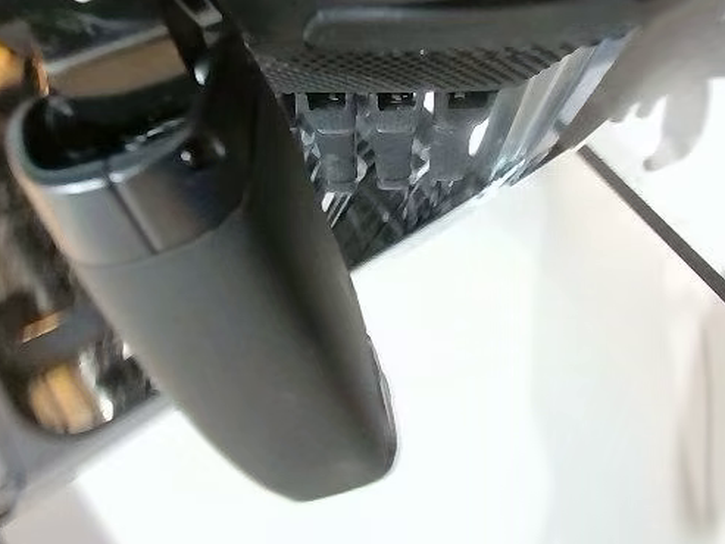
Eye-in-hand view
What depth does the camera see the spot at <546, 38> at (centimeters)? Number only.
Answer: 7.0
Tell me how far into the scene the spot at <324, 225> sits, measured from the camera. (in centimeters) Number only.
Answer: 6.5
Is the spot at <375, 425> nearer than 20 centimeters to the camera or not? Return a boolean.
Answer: true
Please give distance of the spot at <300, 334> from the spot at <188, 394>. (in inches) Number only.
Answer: 0.7
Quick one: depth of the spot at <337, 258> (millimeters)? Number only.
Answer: 68
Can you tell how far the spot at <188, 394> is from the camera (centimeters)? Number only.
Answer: 6.4
